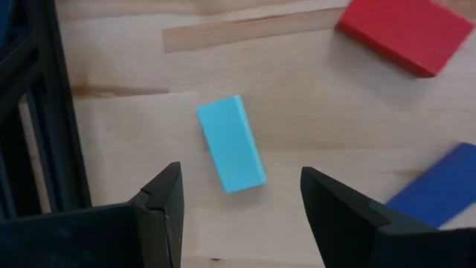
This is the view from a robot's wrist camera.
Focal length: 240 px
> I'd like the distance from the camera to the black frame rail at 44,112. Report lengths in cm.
18.5cm
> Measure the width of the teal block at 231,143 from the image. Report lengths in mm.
31mm
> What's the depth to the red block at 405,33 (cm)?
13.1cm
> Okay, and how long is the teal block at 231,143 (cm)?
6.2cm
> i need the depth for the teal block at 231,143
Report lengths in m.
0.161m
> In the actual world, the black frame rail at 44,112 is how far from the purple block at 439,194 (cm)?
28.4cm
